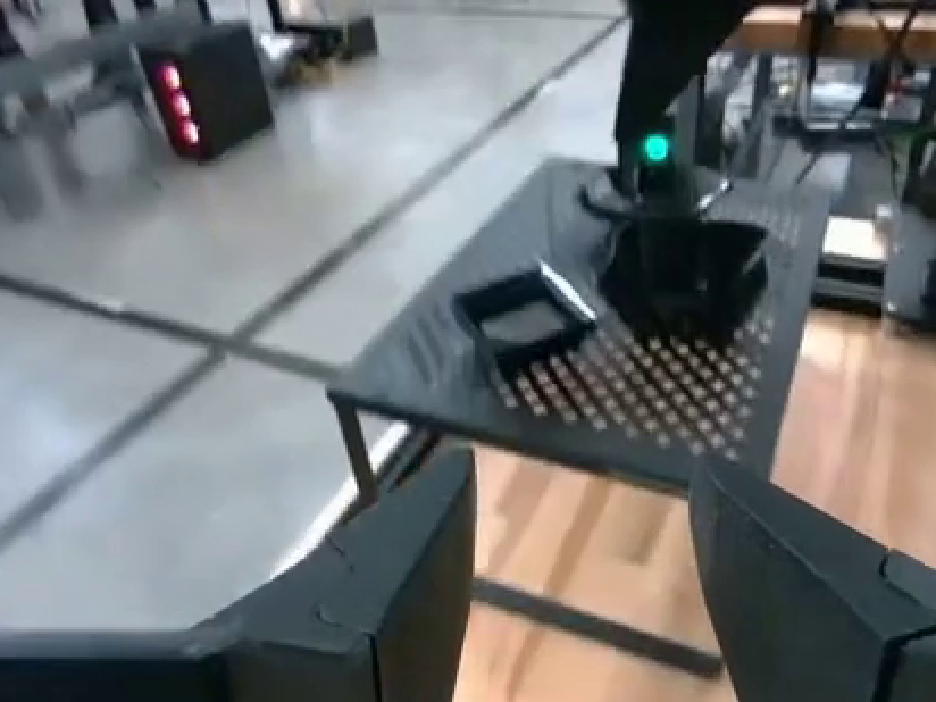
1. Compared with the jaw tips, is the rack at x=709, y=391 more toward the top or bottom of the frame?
top
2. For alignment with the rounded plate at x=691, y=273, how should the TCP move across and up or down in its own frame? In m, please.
0.08 m to the right / 0.04 m down
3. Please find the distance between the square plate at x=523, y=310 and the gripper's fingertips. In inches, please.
12 in
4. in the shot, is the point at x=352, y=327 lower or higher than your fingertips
higher
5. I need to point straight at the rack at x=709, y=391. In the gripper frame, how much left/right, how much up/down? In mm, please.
81 mm to the right / 87 mm down
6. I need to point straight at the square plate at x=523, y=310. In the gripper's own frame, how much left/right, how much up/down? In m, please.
0.01 m to the left / 0.06 m down
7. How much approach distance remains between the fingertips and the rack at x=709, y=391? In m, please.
0.25 m
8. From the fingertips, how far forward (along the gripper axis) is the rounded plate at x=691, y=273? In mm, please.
332 mm
